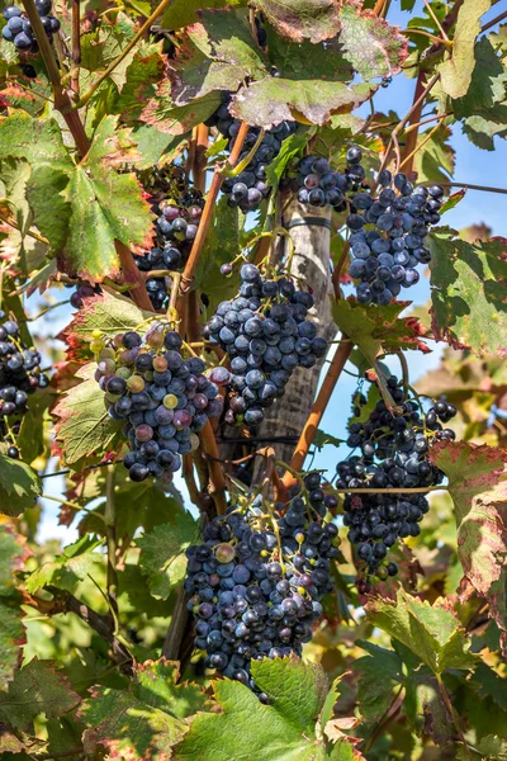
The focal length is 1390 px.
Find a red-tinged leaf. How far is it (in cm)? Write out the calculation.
Pixel: (104, 207)
Edges: (95, 282), (115, 117)
Span in pixels = sqrt((115 - 95)^2 + (282 - 117)^2) = 166 px
True span: about 12.7 cm
Depth = focal length * true span / span in pixels = 1390 * 12.7 / 166 = 106.3 cm
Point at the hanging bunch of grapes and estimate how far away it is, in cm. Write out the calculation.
Pixel: (261, 580)
Edges: (216, 669), (314, 473)
Span in pixels = sqrt((314 - 216)^2 + (669 - 473)^2) = 219 px
True span: about 17.5 cm
Depth = focal length * true span / span in pixels = 1390 * 17.5 / 219 = 111.1 cm
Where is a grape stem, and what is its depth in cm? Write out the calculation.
Pixel: (209, 211)
Edges: (180, 292), (242, 123)
Span in pixels = sqrt((242 - 180)^2 + (292 - 123)^2) = 180 px
True span: about 14.6 cm
Depth = focal length * true span / span in pixels = 1390 * 14.6 / 180 = 112.7 cm
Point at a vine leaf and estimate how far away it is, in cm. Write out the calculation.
Pixel: (266, 721)
Edges: (179, 746), (333, 690)
Span in pixels = sqrt((333 - 179)^2 + (746 - 690)^2) = 164 px
True span: about 12.2 cm
Depth = focal length * true span / span in pixels = 1390 * 12.2 / 164 = 103.4 cm
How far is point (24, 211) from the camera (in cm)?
104.2
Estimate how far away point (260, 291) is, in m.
1.127
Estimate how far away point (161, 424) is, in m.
1.032
